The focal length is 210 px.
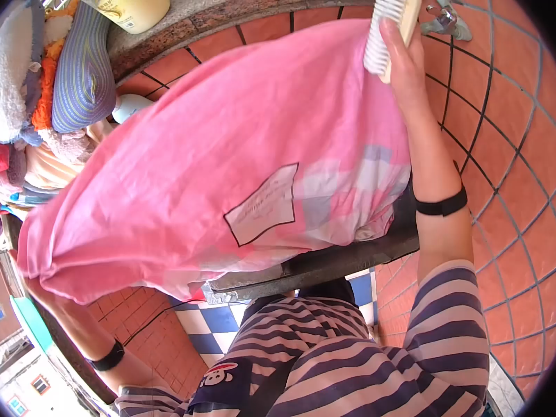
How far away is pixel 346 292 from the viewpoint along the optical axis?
57.8 centimetres

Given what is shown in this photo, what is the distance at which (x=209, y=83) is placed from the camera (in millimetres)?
145

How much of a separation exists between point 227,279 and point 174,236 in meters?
0.28

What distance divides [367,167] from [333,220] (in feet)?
0.51

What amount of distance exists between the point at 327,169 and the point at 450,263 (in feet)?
0.88

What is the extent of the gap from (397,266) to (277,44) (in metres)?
1.10

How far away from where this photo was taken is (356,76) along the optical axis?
0.24 meters

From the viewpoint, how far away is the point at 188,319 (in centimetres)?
136.5

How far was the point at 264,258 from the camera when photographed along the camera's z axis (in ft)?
1.37

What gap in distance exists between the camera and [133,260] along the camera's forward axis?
0.783 ft

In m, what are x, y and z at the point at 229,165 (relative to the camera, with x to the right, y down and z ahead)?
(-0.055, -0.049, 0.235)

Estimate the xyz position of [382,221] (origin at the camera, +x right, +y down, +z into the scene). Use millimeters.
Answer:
(304, 37, 566)

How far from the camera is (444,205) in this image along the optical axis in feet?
0.67

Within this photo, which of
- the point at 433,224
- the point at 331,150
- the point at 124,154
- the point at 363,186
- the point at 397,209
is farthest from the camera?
the point at 397,209

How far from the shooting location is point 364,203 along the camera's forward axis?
0.49 m

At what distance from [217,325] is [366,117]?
63.71 inches

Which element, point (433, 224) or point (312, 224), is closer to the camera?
point (433, 224)

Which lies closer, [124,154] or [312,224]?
[124,154]

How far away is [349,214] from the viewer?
20.27 inches

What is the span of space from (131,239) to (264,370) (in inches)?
9.81

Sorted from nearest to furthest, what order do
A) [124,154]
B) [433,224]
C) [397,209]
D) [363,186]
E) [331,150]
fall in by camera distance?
[124,154] → [433,224] → [331,150] → [363,186] → [397,209]

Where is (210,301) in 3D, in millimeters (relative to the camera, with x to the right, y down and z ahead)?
(-186, 264, 541)
